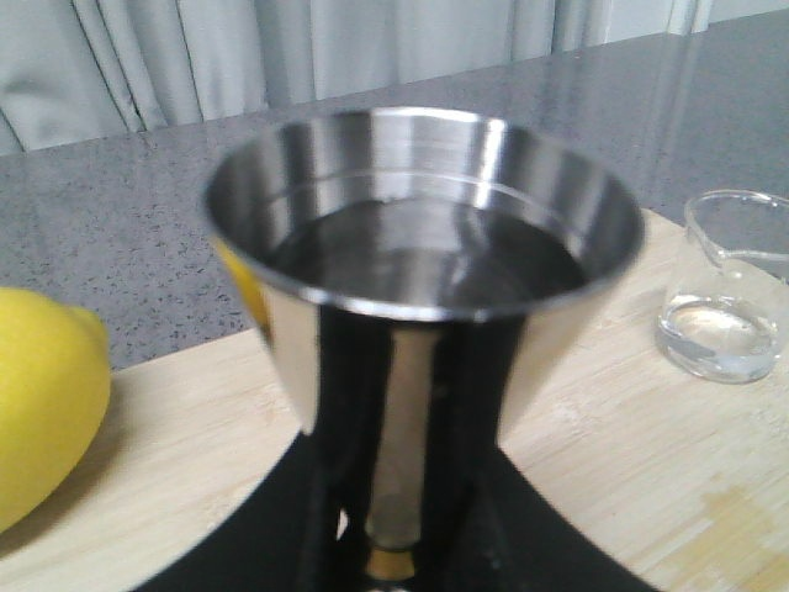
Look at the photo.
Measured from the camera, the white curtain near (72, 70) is 47 cm away.
